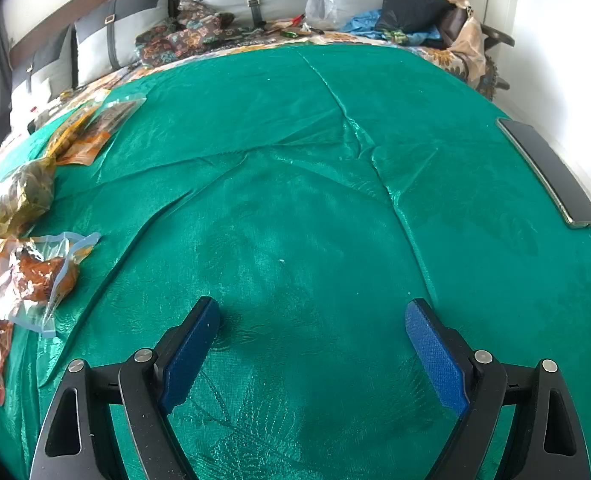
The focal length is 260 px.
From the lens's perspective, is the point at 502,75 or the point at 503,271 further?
the point at 502,75

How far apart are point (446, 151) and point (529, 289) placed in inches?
5.04

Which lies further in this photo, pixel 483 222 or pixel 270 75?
pixel 270 75

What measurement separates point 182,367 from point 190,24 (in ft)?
3.996

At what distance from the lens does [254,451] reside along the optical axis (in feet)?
0.268

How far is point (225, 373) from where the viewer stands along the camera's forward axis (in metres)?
0.103

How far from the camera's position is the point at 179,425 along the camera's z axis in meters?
0.087

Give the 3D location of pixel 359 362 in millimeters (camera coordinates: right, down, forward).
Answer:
(28, 54, 103)

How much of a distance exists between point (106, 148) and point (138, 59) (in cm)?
100.6

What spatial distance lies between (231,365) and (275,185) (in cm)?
11.1

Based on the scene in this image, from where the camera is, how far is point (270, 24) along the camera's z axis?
738 millimetres

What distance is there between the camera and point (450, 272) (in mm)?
122

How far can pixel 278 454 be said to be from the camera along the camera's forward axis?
0.266 ft

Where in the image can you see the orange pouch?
(31,276)

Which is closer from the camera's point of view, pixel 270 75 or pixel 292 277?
pixel 292 277

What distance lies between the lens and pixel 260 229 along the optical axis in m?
0.147

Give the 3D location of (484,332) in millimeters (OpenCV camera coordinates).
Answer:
(95, 48, 101)

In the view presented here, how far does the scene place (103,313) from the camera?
0.118m
